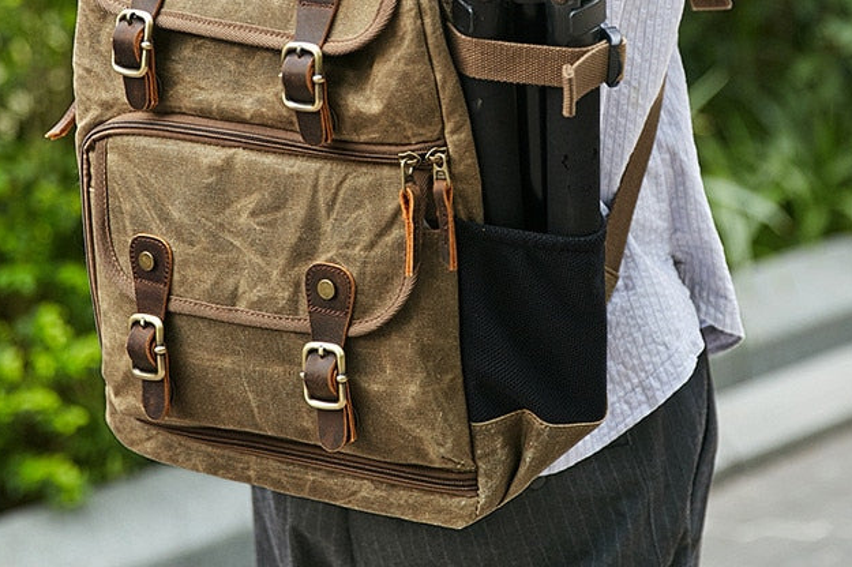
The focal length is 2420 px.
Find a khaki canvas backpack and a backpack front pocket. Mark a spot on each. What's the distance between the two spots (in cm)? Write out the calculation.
Khaki canvas backpack: pixel (333, 87), depth: about 141.9 cm
Backpack front pocket: pixel (262, 276), depth: about 146.7 cm
Difference across the image: about 12.4 cm
Depth difference = 146.7 - 141.9 = 4.8 cm
Total distance = sqrt(difference across the image^2 + depth difference^2) = sqrt(12.4^2 + 4.8^2) = 13.3 cm
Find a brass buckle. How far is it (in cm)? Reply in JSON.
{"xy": [314, 77], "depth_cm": 140.2}
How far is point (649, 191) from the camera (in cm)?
155.5
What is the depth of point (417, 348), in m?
1.437
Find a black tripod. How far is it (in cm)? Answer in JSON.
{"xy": [526, 12], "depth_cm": 139.5}
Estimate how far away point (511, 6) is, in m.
1.397
